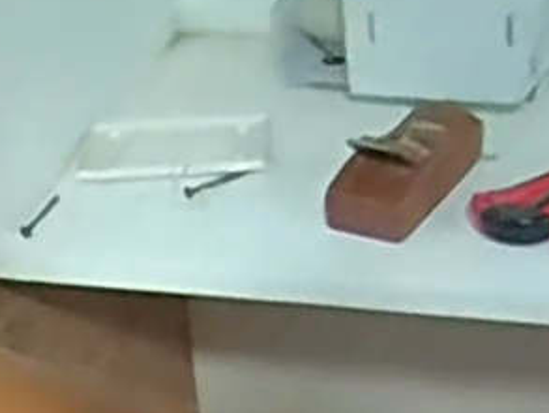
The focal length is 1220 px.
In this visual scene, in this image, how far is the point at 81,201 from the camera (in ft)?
2.33

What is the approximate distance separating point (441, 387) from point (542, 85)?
36.6 centimetres

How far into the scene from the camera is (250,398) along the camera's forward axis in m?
1.09

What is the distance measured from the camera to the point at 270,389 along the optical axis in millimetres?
1083

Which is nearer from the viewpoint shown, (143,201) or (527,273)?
(527,273)

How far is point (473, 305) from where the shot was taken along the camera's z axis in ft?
1.99

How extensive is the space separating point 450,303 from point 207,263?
0.424 ft

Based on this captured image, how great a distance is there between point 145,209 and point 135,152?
0.184 ft

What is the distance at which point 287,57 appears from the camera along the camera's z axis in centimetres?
84.0

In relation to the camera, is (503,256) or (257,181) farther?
(257,181)

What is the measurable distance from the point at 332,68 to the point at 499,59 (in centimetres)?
12.4

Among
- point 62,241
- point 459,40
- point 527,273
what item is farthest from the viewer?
point 459,40

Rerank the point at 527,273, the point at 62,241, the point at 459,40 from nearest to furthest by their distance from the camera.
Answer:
1. the point at 527,273
2. the point at 62,241
3. the point at 459,40

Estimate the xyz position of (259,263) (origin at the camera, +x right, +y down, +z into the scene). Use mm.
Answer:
(-8, 30, 648)

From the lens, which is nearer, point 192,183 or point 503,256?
point 503,256

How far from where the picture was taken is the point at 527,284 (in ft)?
1.98

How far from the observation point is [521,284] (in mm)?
605

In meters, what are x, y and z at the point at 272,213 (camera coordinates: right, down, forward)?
(-0.001, 0.004, 0.686)

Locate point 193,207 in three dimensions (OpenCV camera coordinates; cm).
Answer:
(-4.6, 0.1, 69.4)

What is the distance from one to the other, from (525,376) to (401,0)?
411 millimetres

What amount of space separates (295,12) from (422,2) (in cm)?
11.3

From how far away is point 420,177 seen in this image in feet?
2.15

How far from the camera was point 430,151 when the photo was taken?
67.5cm
